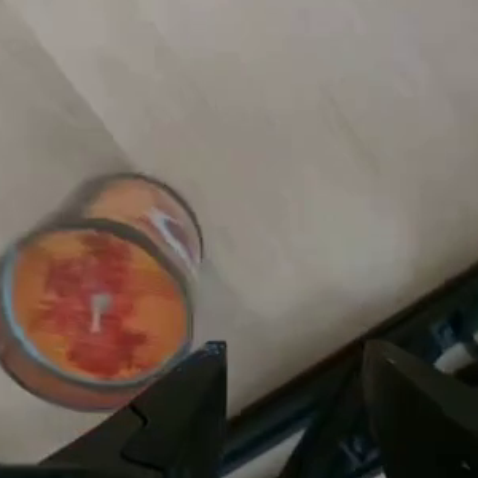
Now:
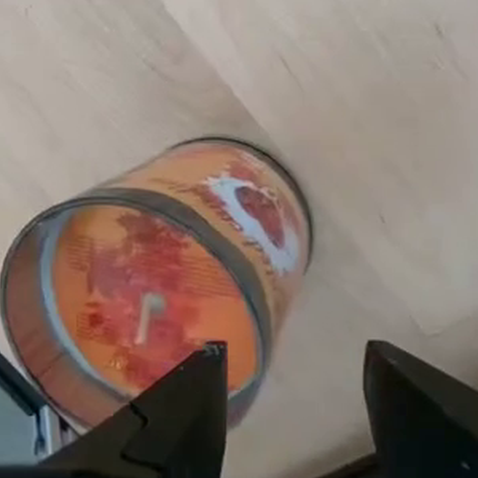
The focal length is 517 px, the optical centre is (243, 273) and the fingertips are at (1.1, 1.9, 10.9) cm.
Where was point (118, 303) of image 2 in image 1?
[69, 302]
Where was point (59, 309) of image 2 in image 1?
[14, 307]
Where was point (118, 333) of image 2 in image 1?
[67, 325]
